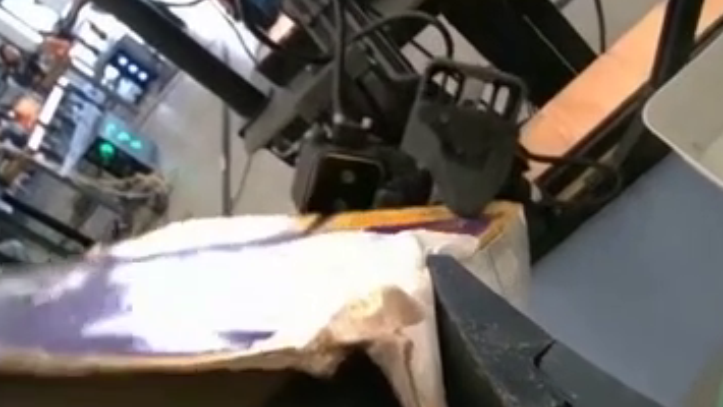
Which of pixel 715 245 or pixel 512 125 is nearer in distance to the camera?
pixel 512 125

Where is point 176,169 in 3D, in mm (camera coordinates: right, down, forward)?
(-1207, -222, 4306)

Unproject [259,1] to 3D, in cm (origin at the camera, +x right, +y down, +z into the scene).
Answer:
(-12.0, -23.9, 76.9)

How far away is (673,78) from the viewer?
0.525 metres

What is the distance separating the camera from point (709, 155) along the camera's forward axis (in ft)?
1.803

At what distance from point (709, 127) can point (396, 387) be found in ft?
1.853

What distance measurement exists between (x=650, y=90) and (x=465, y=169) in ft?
1.010

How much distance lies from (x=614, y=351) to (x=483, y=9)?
0.494 m

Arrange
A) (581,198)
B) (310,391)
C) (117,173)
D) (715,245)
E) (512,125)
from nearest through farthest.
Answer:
(310,391)
(512,125)
(715,245)
(581,198)
(117,173)

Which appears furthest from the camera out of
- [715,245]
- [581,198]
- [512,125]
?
[581,198]

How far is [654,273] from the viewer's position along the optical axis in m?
0.539

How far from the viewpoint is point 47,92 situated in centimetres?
445.3

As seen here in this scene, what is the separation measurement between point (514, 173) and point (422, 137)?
265mm

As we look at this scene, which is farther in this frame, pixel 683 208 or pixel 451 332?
pixel 683 208

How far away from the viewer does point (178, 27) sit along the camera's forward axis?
90.7cm

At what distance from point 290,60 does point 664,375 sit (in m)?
0.653

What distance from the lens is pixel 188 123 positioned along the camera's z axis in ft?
15.114

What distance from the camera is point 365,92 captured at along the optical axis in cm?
45.1

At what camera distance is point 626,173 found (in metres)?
0.601

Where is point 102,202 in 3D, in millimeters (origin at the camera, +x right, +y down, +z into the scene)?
(-1700, -9, 4345)

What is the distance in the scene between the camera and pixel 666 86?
1.723 feet

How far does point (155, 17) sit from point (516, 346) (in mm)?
910

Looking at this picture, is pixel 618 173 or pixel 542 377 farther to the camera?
pixel 618 173
